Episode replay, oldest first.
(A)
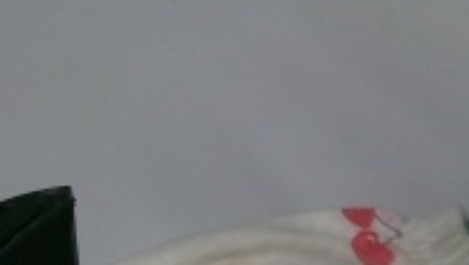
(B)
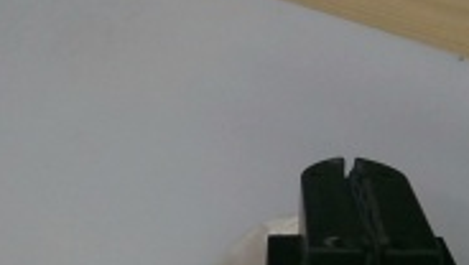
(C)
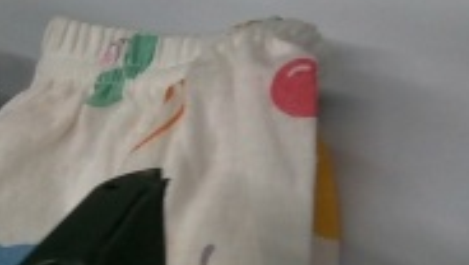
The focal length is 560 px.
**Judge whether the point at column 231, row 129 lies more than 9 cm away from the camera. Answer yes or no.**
yes

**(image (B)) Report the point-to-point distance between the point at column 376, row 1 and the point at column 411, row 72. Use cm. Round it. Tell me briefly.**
It comes to 8 cm.

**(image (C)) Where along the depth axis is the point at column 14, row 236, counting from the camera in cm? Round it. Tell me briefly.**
16 cm, roughly.

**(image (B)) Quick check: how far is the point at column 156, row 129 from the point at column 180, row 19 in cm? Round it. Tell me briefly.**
Somewhere around 7 cm.

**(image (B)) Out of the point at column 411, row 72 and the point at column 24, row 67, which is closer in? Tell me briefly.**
The closer one is the point at column 411, row 72.

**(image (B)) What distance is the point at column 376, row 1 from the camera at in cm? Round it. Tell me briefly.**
Approximately 30 cm.

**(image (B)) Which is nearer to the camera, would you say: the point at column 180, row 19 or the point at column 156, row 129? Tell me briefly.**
Pretty sure it's the point at column 156, row 129.

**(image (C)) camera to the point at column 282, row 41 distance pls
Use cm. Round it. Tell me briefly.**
Depth: 13 cm.

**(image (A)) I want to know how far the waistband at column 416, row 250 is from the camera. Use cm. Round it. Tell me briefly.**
About 17 cm from the camera.

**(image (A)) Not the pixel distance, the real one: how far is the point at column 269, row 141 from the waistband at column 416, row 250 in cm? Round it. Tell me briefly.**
My estimate is 8 cm.

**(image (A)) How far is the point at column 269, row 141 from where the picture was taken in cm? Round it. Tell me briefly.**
About 22 cm.

